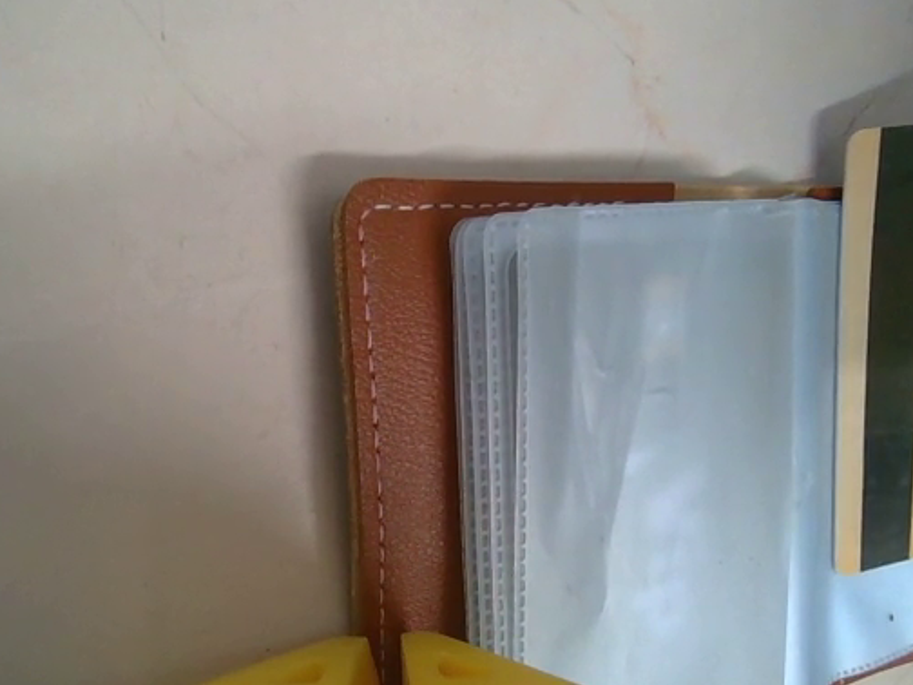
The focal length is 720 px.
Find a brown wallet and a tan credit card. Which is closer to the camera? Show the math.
Brown wallet: pixel (394, 221), depth ≈ 8.3 cm
Tan credit card: pixel (890, 428), depth ≈ 13.6 cm
Depths: 8.3 < 13.6
Closer: brown wallet
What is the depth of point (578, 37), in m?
0.100
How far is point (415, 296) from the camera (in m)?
0.085
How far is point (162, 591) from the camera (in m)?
0.078
